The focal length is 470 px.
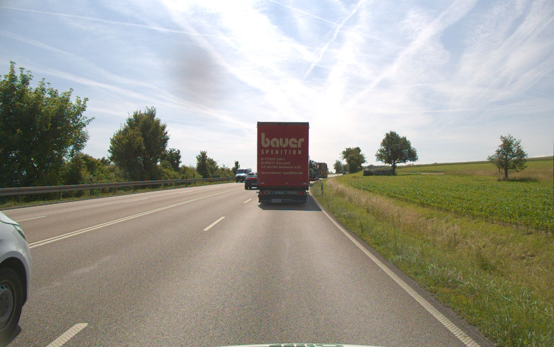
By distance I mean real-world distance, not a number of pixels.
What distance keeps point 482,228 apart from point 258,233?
11194mm

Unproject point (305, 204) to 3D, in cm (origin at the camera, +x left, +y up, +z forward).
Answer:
(-116, -162, 2310)

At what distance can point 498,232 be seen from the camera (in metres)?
17.8

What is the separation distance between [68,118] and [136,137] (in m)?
15.1

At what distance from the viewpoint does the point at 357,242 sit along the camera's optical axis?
10.7 m

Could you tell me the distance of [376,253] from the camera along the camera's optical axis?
9197 mm

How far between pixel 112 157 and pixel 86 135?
36.9 ft

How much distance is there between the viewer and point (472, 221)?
21.1 m

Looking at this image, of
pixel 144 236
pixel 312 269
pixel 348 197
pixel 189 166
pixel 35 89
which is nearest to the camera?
pixel 312 269

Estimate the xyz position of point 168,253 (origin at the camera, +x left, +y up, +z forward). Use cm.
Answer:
(218, -151, 897)

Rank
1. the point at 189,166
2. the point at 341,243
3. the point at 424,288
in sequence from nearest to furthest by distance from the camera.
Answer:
1. the point at 424,288
2. the point at 341,243
3. the point at 189,166

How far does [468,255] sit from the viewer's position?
991 centimetres

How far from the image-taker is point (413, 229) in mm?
14881

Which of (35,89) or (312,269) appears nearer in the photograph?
(312,269)

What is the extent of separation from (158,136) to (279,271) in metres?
45.9

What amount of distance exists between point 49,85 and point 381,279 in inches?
1141

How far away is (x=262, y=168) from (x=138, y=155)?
2659cm

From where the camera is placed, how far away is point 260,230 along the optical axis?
41.8 feet

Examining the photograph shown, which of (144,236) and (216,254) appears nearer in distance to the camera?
(216,254)

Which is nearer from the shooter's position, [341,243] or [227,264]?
[227,264]

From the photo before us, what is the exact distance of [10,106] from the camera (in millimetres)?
27255

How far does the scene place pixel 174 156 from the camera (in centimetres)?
6123

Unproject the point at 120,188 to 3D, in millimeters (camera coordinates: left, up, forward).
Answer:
(13849, -1431, 40070)
